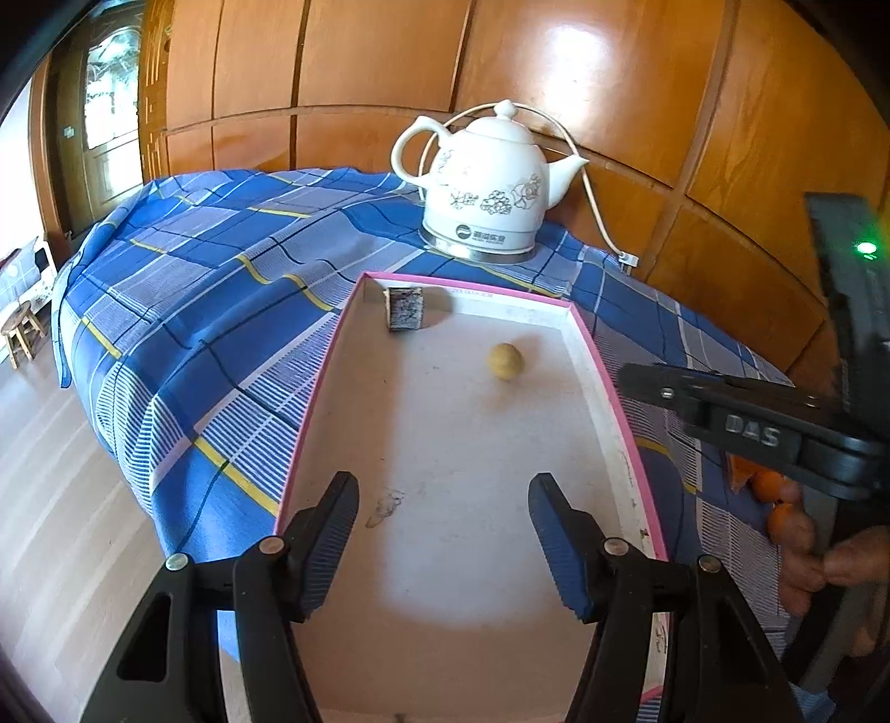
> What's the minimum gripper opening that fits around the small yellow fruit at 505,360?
25 mm, roughly.
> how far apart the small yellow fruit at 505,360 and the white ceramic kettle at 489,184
Just about 211 mm.
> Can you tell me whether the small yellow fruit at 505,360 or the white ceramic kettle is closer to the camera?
Closer: the small yellow fruit
